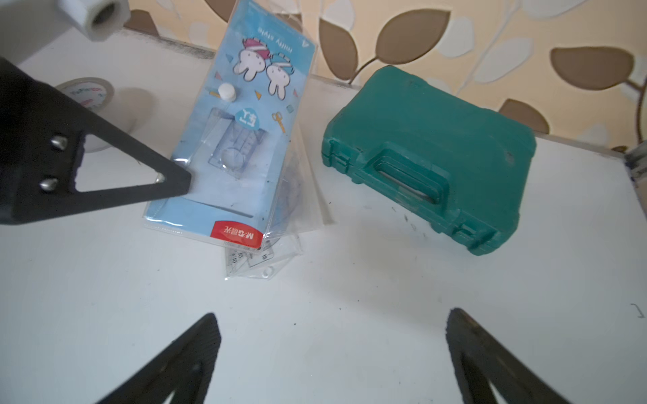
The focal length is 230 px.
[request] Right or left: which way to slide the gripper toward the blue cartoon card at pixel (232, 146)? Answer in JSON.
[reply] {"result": "left"}
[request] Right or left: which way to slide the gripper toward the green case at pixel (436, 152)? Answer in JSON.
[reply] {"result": "right"}
